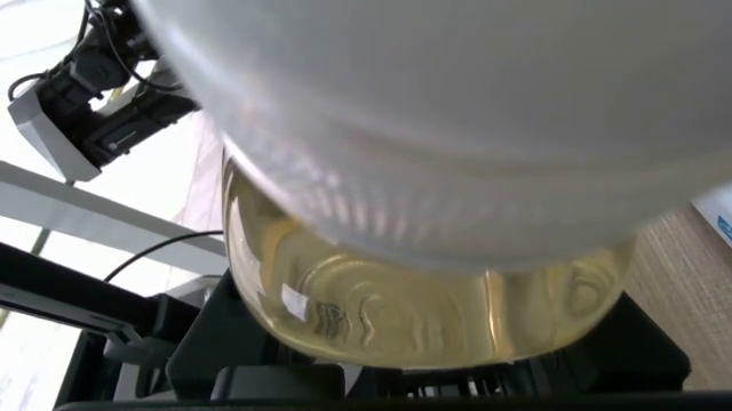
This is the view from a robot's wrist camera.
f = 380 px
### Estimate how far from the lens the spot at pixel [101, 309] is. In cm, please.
28

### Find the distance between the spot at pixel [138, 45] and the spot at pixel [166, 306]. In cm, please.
33

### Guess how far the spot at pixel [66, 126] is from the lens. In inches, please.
20

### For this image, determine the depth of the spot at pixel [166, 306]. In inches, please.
12

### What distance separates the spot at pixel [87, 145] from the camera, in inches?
21

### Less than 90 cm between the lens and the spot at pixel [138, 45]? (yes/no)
yes

